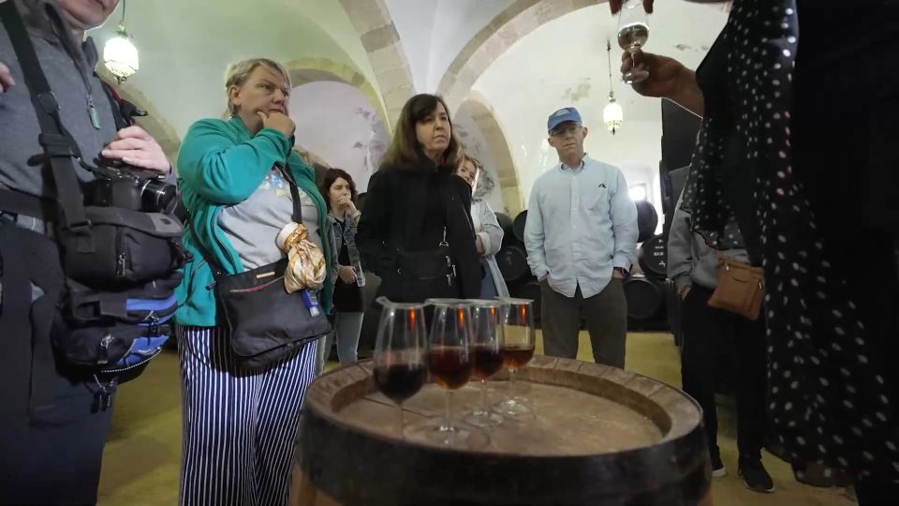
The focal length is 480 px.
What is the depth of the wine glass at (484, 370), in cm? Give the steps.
Endpoints: (486, 299), (484, 427)
Physical span ≈ 26.0 cm
Span in pixels = sqrt((486 - 484)^2 + (427 - 299)^2) = 128 px
Distance from the camera = focal length * physical span / span in pixels = 480 * 26.0 / 128 = 97.5 cm
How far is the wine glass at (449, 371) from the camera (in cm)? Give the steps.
Endpoints: (449, 298), (449, 443)
Physical span ≈ 27.9 cm
Span in pixels = 443 - 298 = 145 px
Distance from the camera = focal length * physical span / span in pixels = 480 * 27.9 / 145 = 92.4 cm
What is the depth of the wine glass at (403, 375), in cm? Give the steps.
Endpoints: (401, 303), (401, 435)
Physical span ≈ 24.4 cm
Span in pixels = 435 - 303 = 132 px
Distance from the camera = focal length * physical span / span in pixels = 480 * 24.4 / 132 = 88.7 cm
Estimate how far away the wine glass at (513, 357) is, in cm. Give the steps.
Endpoints: (518, 298), (513, 417)
Physical span ≈ 26.2 cm
Span in pixels = sqrt((518 - 513)^2 + (417 - 298)^2) = 119 px
Distance from the camera = focal length * physical span / span in pixels = 480 * 26.2 / 119 = 105.7 cm
